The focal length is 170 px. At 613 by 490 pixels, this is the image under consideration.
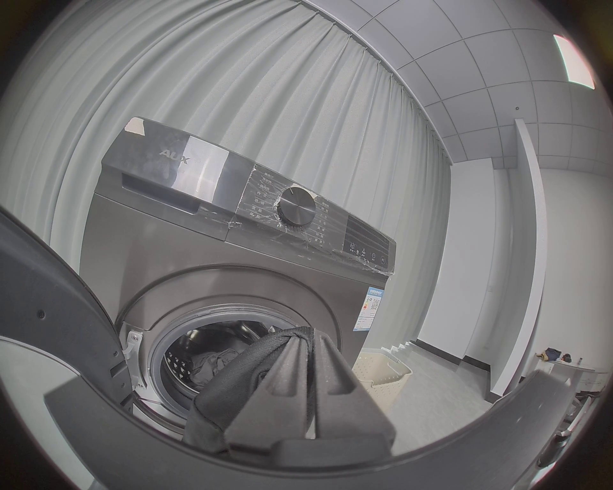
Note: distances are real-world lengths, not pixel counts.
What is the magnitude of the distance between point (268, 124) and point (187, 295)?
89.0 cm

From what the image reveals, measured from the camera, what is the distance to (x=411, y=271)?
1471 mm

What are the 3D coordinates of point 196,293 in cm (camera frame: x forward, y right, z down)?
(21.1, -15.9, 7.1)

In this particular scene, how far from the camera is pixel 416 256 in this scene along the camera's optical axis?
4.868ft

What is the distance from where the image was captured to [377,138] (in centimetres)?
110.6

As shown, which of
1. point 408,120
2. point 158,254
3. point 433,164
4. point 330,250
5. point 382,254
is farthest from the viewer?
point 433,164

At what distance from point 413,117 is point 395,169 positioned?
1.019 m

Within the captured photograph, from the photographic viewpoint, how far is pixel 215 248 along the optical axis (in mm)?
210

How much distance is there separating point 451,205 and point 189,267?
9.722ft

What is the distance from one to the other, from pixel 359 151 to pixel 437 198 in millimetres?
1440

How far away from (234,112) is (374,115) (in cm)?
109.8

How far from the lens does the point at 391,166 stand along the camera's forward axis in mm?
1193

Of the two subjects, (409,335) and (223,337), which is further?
(409,335)

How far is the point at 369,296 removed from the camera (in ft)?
1.191

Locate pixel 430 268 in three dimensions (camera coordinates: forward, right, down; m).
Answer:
(1.704, 1.492, 0.293)

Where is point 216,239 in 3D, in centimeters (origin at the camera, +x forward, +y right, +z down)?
(20.9, -12.2, -0.7)

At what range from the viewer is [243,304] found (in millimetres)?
245

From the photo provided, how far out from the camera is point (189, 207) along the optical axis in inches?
7.40

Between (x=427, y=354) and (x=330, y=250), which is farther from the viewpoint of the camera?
(x=427, y=354)

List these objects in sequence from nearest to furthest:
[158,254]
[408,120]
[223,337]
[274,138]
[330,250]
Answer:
[158,254]
[330,250]
[223,337]
[274,138]
[408,120]

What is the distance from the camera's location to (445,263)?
6.068 feet

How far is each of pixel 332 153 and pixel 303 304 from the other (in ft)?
3.044

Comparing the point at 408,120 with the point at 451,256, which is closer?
the point at 408,120
